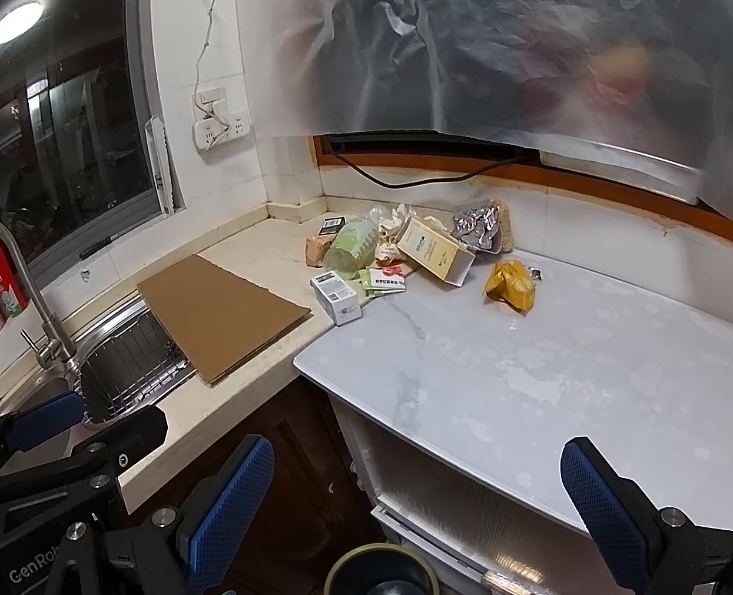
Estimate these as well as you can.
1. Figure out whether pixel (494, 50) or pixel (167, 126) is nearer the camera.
pixel (494, 50)
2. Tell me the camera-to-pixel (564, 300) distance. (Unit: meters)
about 0.414m
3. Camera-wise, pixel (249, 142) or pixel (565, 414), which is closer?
pixel (565, 414)
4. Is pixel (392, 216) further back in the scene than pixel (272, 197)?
no
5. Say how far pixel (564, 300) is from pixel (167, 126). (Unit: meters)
about 0.860m
